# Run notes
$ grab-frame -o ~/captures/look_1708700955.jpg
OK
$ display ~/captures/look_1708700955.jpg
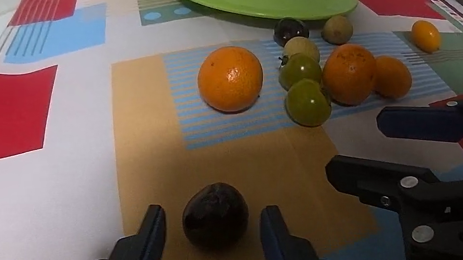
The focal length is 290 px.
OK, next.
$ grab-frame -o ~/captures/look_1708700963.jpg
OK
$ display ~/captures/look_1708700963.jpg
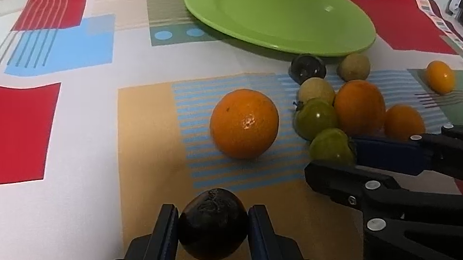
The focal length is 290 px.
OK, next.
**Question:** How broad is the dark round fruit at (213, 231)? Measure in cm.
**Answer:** 2.9cm

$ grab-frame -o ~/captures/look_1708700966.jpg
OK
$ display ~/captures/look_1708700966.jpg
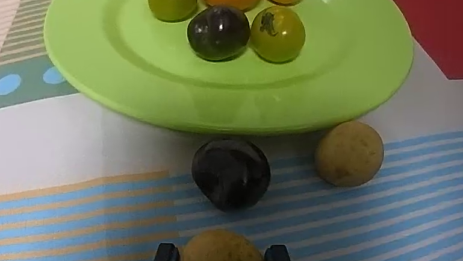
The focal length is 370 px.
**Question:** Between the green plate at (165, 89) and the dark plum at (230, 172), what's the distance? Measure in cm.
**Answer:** 5.6cm

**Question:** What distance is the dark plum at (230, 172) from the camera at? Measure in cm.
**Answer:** 12.8cm

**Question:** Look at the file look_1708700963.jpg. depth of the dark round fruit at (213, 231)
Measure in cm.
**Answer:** 10.4cm

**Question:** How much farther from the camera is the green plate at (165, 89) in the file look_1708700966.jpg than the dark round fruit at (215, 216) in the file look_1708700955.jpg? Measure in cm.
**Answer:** 4.4cm

